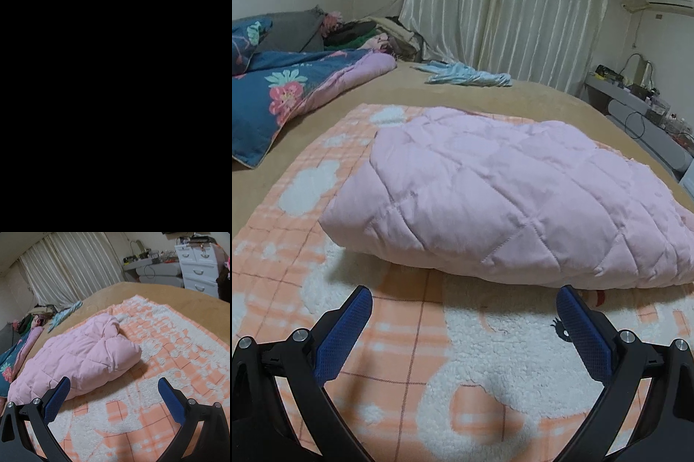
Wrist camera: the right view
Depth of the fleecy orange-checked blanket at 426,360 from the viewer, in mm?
About 165 mm.

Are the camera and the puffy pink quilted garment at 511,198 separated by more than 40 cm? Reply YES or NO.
NO.

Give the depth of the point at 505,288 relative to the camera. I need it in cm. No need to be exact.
About 22 cm.

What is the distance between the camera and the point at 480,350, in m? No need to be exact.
About 0.18 m.

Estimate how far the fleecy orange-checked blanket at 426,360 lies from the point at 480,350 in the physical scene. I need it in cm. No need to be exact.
About 5 cm.

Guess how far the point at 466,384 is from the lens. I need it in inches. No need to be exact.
About 6 in.

